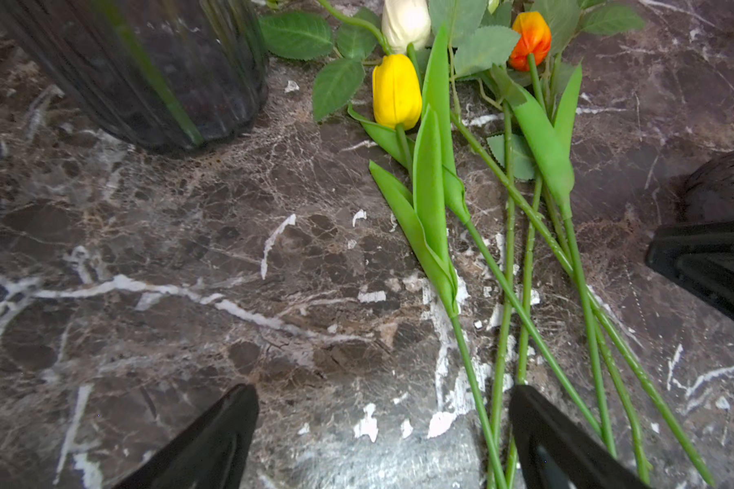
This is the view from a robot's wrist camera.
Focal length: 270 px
- In end-effector terms, how much left/right and up/down until the tool tip points at the orange tulip at <531, 26>?
[A] 0.115 meters left and 0.133 meters up
[B] 0.115 meters right and 0.133 meters down
[C] 0.115 meters right and 0.133 meters up
[D] 0.115 meters left and 0.133 meters down
- [C]
- What is the vertical displacement of the yellow tulip at <395, 80> from the gripper axis in the end effector's frame?
[A] 0.096 meters down
[B] 0.096 meters up
- [B]
- Tool tip moves 0.088 meters along its heading. Still short of the yellow tulip at <395, 80> afterwards?
[A] No
[B] Yes
- [B]
- what sideways move puts the gripper in line with the yellow tulip at <395, 80>? In m, please.
- 0.009 meters right
- What is the distance between the camera and the orange tulip at <531, 26>?
[A] 0.338 meters
[B] 0.210 meters
- [B]
